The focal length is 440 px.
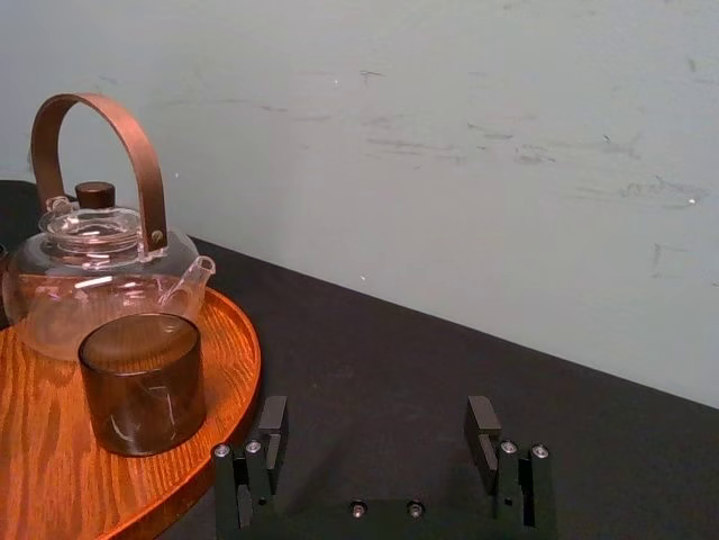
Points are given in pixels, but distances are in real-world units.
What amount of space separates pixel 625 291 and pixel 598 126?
0.139 meters

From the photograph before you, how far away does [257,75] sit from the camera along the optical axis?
18.87 inches

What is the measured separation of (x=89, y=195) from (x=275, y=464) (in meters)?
0.272

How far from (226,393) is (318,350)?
8.9 cm

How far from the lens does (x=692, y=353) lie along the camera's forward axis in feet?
1.187

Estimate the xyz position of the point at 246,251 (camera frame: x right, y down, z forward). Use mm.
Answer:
(-148, -33, 567)

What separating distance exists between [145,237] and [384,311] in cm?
23.7

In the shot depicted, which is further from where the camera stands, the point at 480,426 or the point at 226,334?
the point at 226,334

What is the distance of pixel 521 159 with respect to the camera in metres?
0.378

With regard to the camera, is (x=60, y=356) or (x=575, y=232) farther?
(x=575, y=232)

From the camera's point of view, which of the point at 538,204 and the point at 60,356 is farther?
the point at 538,204

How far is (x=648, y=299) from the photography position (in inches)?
14.38

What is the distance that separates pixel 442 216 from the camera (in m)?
0.427

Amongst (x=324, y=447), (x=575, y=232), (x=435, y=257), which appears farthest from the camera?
(x=435, y=257)

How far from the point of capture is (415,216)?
1.443 feet

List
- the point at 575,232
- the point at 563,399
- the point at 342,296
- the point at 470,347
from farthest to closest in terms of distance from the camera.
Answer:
the point at 342,296 → the point at 470,347 → the point at 575,232 → the point at 563,399

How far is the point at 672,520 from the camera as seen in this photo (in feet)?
0.823

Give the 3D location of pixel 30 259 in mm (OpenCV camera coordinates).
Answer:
(-241, -13, 319)

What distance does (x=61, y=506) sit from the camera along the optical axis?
0.224 meters

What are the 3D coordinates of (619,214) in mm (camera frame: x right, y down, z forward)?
(209, -51, 356)

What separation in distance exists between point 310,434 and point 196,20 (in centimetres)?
47.2

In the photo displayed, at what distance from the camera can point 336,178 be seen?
46.9cm

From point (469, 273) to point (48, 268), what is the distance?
348 millimetres
